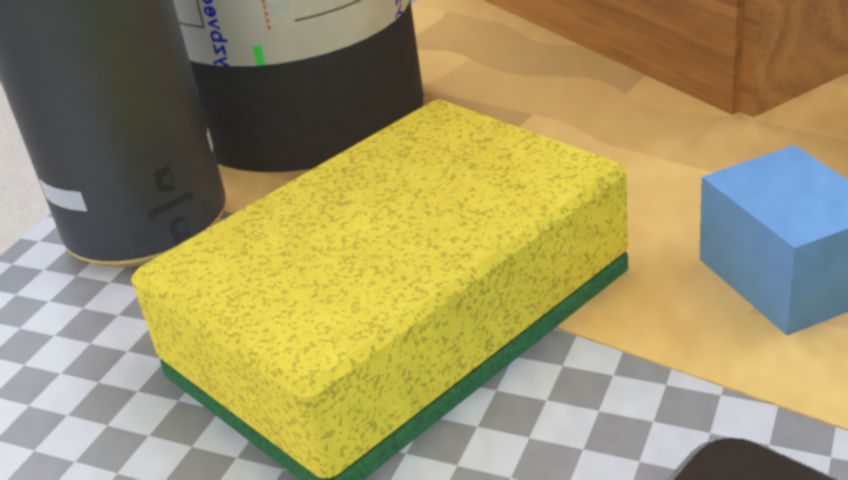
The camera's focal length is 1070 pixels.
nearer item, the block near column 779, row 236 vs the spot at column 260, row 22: block near column 779, row 236
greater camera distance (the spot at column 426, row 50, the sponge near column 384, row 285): spot at column 426, row 50
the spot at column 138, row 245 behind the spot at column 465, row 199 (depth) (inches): 1.9
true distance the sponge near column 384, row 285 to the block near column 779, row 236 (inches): 3.7
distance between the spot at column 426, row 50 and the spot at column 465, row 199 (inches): 6.8
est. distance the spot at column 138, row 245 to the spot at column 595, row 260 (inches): 5.3
